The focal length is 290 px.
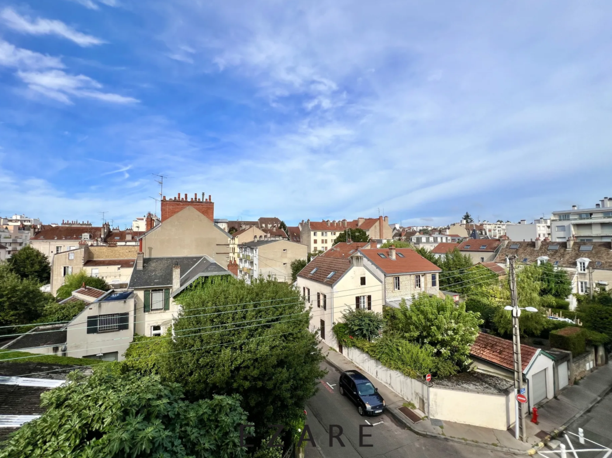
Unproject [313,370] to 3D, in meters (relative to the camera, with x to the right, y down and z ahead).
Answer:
(0.29, 5.51, 11.22)

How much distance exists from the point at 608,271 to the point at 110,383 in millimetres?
46278

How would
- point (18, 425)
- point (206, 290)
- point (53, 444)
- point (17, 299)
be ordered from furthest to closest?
point (17, 299) > point (206, 290) > point (18, 425) > point (53, 444)

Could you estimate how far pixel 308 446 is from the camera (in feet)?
39.8

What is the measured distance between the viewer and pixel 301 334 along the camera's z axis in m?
11.8

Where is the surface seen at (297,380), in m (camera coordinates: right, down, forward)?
(-0.32, 5.62, 10.68)

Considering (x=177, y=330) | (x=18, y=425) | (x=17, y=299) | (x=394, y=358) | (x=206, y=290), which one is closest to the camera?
(x=18, y=425)

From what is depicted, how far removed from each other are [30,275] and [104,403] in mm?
49390

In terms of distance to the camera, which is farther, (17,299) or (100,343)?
(17,299)

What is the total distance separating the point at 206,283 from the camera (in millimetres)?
16972

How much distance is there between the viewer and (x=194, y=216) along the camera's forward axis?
2357 centimetres

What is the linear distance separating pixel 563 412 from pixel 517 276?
643 inches

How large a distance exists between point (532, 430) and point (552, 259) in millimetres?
33868

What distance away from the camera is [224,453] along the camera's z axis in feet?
20.5

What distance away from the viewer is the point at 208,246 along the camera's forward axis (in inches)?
943

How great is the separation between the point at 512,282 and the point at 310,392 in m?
9.65

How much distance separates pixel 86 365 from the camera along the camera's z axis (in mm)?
12869

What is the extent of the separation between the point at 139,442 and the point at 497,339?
18.0 m

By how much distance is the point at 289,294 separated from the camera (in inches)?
522

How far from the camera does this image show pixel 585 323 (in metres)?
20.2

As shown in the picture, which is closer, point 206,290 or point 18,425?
point 18,425

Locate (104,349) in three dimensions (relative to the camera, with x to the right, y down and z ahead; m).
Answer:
(-11.40, 6.87, 16.40)

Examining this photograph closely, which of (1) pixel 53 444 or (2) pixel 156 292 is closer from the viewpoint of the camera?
(1) pixel 53 444
